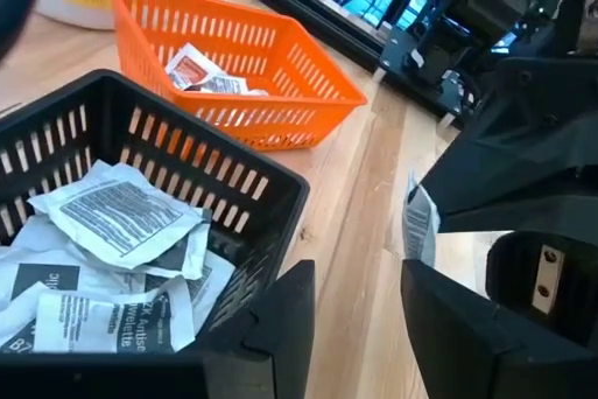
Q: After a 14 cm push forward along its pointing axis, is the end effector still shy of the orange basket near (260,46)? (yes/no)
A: yes
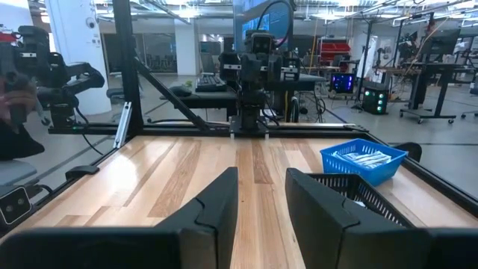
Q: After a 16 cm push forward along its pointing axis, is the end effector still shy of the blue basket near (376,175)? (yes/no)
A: yes
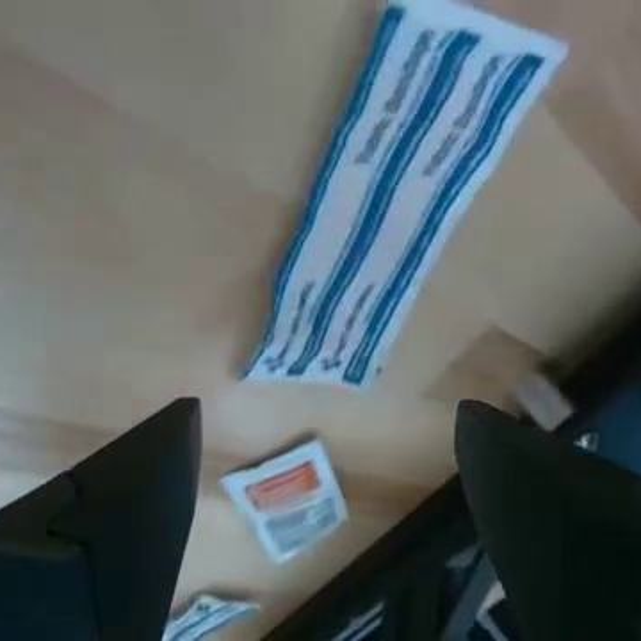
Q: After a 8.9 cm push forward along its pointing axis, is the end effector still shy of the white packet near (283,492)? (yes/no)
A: no
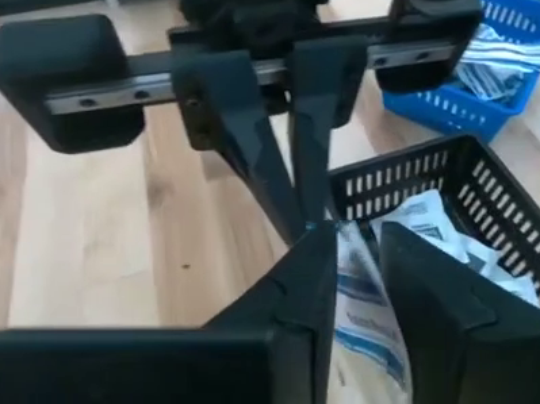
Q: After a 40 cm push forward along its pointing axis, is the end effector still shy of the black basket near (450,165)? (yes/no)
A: no
